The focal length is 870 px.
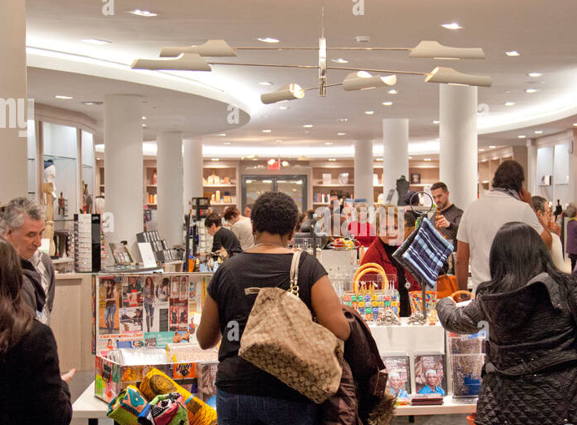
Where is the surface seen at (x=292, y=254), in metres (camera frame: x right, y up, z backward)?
(0.02, -0.16, -3.41)

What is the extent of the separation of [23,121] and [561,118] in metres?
12.4

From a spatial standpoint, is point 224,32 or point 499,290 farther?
point 224,32

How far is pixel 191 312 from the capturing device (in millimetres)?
4785

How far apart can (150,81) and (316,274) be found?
940 cm

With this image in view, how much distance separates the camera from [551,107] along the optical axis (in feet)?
56.5

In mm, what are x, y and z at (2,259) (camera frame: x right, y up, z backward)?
(-848, -141, -2670)

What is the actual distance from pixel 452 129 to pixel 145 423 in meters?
9.84

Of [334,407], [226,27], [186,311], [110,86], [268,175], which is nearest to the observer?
[334,407]

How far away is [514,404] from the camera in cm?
336

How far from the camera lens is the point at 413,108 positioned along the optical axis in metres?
16.8

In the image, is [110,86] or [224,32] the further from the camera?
[110,86]

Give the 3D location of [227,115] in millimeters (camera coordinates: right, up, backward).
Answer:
(-1142, 1815, -16763)

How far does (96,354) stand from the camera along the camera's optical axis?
14.4 ft

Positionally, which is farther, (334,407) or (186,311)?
(186,311)

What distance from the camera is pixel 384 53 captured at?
35.7 feet

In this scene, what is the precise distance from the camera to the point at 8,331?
2.60 metres

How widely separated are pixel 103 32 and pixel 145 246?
2438 mm

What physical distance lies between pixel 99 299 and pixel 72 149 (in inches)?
474

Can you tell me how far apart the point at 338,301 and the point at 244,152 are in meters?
27.6

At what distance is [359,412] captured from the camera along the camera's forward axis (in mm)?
3570

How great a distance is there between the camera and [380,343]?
4.28m

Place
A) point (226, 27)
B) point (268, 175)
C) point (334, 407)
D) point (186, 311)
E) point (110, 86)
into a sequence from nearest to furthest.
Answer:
point (334, 407) → point (186, 311) → point (226, 27) → point (110, 86) → point (268, 175)
